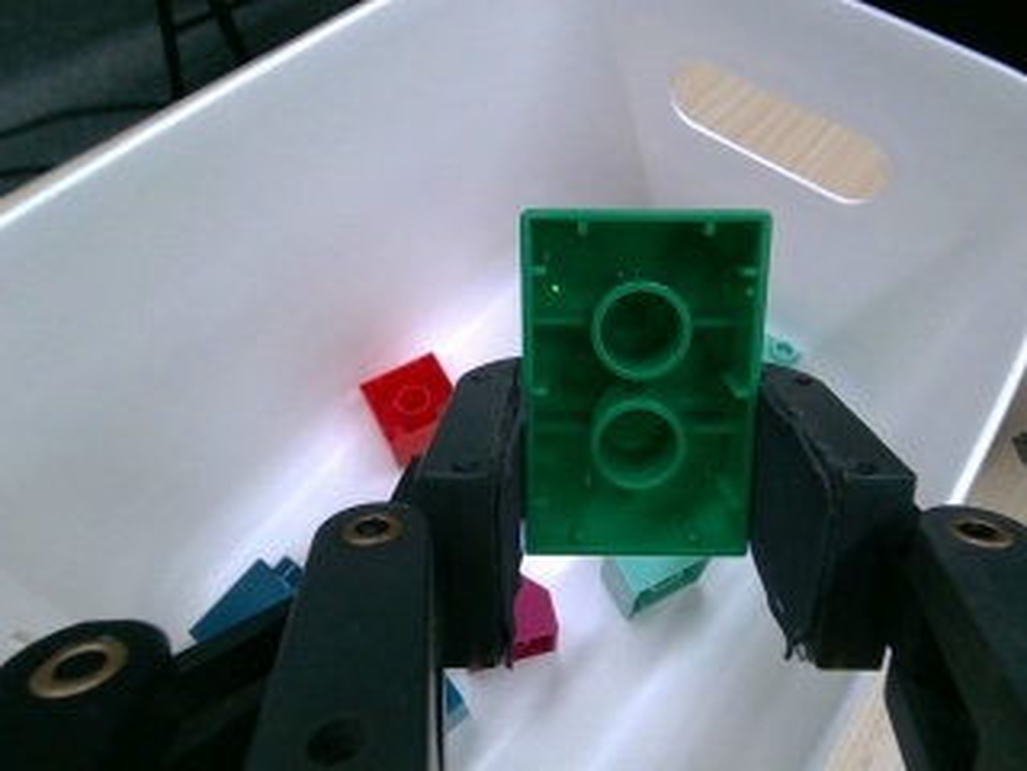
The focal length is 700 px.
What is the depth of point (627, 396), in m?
0.10
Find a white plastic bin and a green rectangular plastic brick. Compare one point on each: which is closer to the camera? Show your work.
White plastic bin: pixel (1006, 110), depth: about 19.1 cm
Green rectangular plastic brick: pixel (640, 403), depth: about 9.5 cm
Depths: 9.5 < 19.1
Closer to the camera: green rectangular plastic brick
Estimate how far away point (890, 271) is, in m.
0.25
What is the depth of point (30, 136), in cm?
127.1
